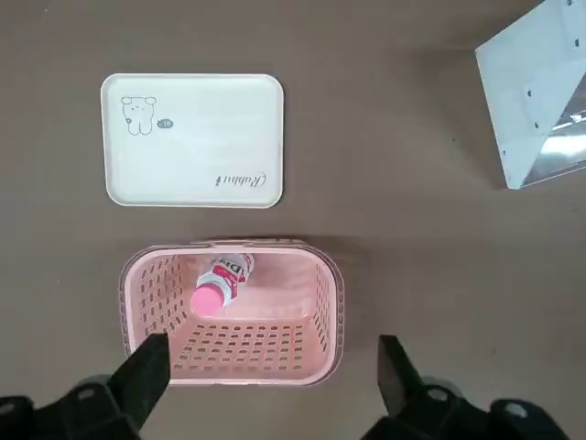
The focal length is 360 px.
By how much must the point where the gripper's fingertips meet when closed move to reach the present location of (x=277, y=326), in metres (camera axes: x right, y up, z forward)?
(-0.022, -0.132, 0.483)

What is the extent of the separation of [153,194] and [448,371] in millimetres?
629

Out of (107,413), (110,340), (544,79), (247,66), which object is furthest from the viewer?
(110,340)

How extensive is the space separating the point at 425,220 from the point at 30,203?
702 millimetres

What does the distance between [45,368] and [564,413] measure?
3.258 feet

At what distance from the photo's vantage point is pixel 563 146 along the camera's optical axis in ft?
1.901

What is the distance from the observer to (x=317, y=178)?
613 mm

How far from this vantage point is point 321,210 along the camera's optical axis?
621 mm

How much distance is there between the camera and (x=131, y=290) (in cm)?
47.5

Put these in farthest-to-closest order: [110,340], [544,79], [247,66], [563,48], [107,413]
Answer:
[110,340] > [247,66] > [544,79] > [563,48] > [107,413]

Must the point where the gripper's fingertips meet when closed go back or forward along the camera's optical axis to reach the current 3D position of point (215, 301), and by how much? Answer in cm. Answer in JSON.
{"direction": "forward", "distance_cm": 28.5}

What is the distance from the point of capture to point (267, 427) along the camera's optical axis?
2.255 ft

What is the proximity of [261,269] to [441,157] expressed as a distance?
0.368 metres

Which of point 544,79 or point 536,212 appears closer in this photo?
point 544,79

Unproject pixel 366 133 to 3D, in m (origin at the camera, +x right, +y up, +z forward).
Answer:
(0.122, 0.155, 0.599)

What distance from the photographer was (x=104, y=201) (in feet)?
2.062

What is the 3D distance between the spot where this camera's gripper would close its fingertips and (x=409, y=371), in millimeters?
63

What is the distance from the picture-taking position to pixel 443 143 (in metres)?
0.598

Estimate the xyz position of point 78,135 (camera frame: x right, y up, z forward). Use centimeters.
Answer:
(-37.6, 15.6, 61.2)

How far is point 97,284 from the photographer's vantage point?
65.3 centimetres

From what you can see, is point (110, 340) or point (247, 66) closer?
point (247, 66)

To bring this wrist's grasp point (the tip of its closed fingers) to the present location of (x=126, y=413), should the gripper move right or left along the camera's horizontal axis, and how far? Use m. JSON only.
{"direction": "left", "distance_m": 0.043}

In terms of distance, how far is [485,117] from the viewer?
1.935ft

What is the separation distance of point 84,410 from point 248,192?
0.538 metres

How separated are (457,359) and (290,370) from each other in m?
0.339

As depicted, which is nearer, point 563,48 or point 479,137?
point 563,48

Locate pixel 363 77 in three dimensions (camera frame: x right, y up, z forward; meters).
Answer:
(0.115, 0.244, 0.586)
